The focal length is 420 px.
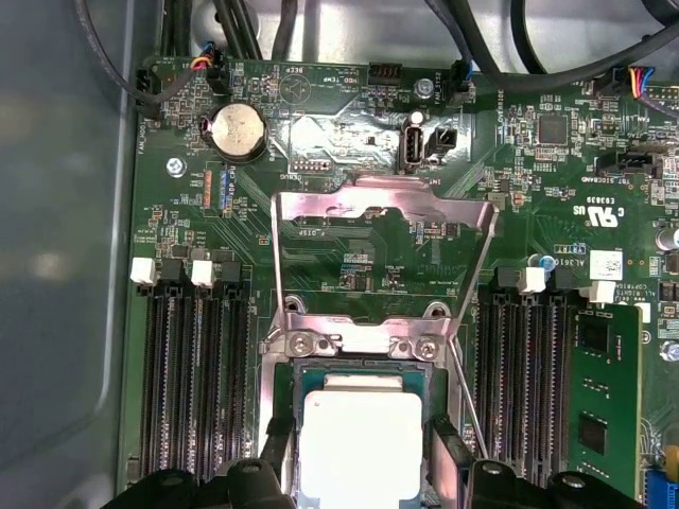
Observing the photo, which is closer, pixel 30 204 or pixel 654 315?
pixel 30 204

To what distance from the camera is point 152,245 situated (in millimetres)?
160

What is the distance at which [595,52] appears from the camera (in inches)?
7.07

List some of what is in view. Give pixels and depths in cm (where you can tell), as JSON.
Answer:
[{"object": "cpu", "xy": [361, 445], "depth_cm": 14.8}, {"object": "cover", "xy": [317, 208]}]

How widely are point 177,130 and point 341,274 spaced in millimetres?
84

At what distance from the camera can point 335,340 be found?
15.4 centimetres

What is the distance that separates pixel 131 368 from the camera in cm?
15.6

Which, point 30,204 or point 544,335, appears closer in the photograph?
point 30,204

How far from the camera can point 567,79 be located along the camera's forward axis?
0.16 m

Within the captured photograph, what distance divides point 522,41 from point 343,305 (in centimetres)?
13.0

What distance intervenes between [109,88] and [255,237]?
7.2 cm

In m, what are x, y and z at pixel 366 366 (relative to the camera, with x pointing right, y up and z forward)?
(0.011, -0.039, 0.154)

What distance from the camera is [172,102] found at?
16.2 cm

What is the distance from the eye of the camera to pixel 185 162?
161mm

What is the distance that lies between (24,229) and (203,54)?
0.264 ft

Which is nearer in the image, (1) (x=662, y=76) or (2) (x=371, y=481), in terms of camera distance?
(2) (x=371, y=481)

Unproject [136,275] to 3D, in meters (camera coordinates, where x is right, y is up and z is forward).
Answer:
(-0.068, -0.006, 0.142)

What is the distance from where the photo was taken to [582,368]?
0.15m
